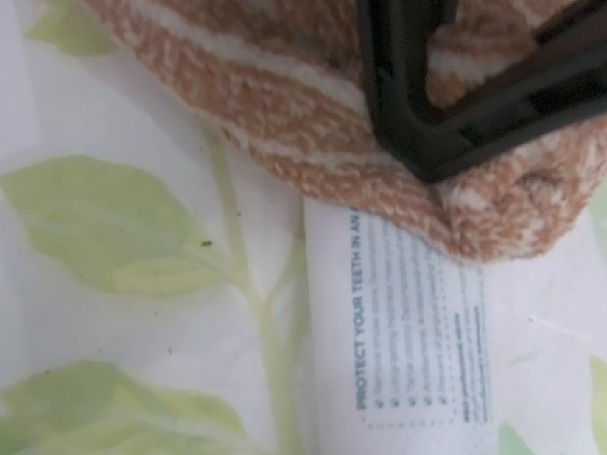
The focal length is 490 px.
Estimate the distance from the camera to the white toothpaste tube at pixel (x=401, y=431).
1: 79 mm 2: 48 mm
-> 1: 79 mm
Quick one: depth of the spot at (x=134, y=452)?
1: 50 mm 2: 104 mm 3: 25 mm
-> 2: 104 mm
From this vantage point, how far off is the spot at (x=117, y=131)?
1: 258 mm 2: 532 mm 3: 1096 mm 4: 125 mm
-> 4: 125 mm
